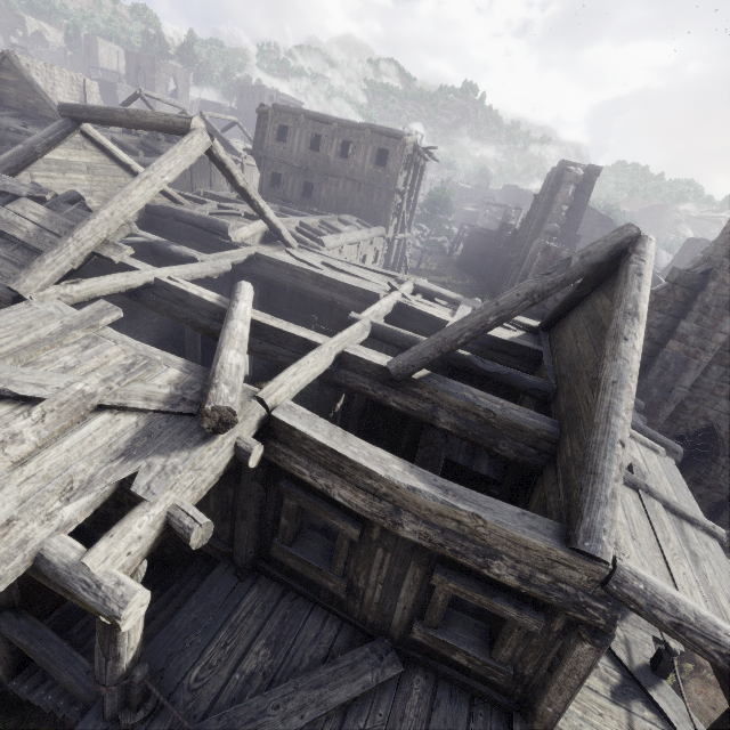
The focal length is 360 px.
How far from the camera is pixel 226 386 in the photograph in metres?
4.57

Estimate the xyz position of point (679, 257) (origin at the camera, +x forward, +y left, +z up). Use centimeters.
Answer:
(4191, -3608, 1238)

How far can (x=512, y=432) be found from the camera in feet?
20.8

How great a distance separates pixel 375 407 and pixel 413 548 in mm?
10535

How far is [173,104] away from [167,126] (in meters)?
32.5

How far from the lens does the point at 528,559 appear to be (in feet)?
13.7

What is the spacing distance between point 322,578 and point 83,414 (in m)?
4.00

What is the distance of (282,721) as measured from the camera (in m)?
4.57

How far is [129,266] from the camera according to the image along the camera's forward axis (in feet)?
27.1

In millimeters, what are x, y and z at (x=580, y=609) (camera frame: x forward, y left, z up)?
(4031, -2375, -2702)

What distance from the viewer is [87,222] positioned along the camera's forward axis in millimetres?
6766

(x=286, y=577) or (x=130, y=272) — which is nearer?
(x=286, y=577)

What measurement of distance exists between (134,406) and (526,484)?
7.64 m

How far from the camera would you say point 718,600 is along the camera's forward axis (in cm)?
443

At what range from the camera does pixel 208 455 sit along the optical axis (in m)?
4.30

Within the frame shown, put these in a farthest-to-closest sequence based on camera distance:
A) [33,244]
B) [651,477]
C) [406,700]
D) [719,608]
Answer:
[33,244] > [651,477] > [406,700] > [719,608]

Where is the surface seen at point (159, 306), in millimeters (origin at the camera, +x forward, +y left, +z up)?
(8195, 4623, 1319)

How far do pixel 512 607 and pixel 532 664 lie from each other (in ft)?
3.52

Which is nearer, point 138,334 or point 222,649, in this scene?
point 222,649

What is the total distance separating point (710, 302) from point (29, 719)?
18407 mm

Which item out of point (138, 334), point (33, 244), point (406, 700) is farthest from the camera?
point (138, 334)

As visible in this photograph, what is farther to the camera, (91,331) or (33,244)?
(33,244)

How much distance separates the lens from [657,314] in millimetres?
11984
